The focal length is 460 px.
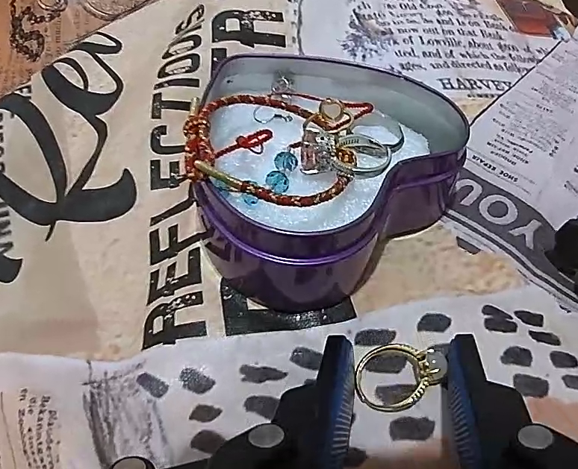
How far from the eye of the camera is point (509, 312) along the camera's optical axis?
0.137 m

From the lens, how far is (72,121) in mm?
226

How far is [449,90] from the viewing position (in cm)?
21.6

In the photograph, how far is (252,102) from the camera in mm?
166

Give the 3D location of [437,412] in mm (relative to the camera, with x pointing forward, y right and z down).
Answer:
(113, 38, 49)

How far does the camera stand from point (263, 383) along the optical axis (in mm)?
122

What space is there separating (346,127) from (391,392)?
3.72 inches

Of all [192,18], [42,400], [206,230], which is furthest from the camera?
[192,18]

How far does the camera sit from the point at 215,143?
0.148 meters

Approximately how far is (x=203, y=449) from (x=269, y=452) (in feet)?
0.134

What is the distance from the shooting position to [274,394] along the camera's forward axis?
0.120m

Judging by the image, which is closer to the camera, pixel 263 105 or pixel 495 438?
pixel 495 438

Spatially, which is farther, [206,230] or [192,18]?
[192,18]

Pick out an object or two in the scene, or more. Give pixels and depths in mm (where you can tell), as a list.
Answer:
- red-gold bracelet [222, 178]
- purple heart-shaped tin [402, 202]: 143 mm
- gold ring [398, 374]

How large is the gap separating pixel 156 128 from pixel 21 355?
113 mm

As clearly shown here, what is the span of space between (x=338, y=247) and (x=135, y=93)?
15.7 cm

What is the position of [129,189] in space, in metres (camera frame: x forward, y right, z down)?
(0.185, -0.068, -0.018)

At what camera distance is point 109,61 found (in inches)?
10.12
